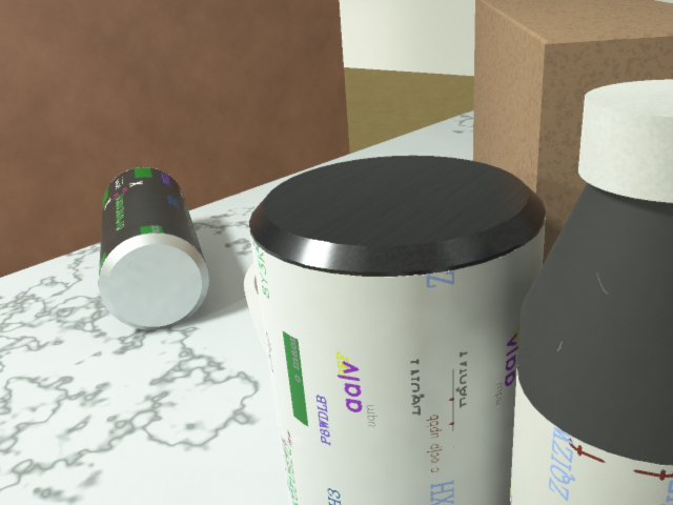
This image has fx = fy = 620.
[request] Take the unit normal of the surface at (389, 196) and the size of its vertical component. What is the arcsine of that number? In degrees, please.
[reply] 90°
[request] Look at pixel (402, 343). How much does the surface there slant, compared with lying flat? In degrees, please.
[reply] 90°
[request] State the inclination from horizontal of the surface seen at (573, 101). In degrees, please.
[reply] 90°
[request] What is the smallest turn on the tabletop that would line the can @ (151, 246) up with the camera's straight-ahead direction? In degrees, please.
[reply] 16°
